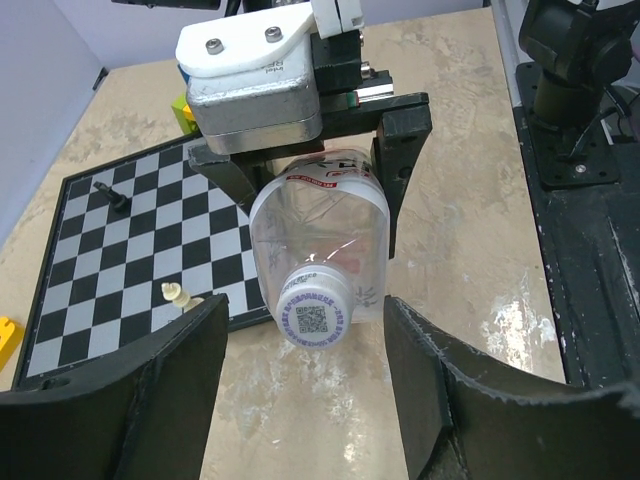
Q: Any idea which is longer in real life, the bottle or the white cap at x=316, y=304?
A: The bottle.
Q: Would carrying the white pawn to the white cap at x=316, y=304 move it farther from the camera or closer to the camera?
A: Closer.
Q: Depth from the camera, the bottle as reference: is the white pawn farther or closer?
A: Farther.
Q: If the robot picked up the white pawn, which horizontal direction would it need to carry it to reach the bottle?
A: Right.
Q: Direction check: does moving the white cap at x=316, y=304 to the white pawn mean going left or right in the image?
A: Left.
